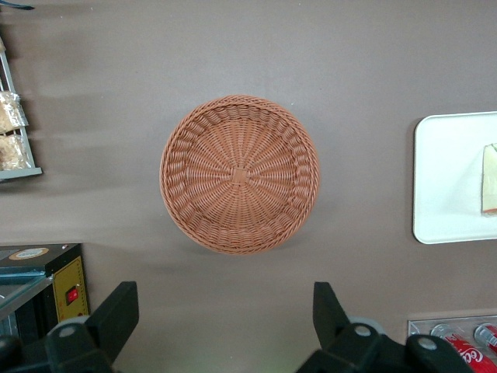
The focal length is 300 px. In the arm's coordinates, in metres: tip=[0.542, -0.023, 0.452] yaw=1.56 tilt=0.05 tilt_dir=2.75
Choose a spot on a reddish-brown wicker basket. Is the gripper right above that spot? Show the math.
Reddish-brown wicker basket: at (241, 167)
Spot straight below the gripper: (239, 189)
Offset right in the picture: about 0.004 m
Offset up in the picture: about 0.043 m
Picture right, in the arm's axes = (cos(yaw), sin(yaw)) = (cos(1.56), sin(1.56)) = (0.011, 1.000)
Picture up, in the arm's axes = (-sin(yaw), cos(yaw)) = (-1.000, 0.011)
Move = offset right * picture right + offset up * picture up = 0.004 * (0.011, 1.000) + 0.043 * (-1.000, 0.011) = (-0.043, 0.004) m
New position = tip + move = (0.542, -0.023) + (-0.043, 0.004) = (0.499, -0.019) m
Length of the move = sqrt((-0.043)^2 + 0.004^2) = 0.043 m
Lined up (within 0.02 m)? 0.043 >= 0.02, so no
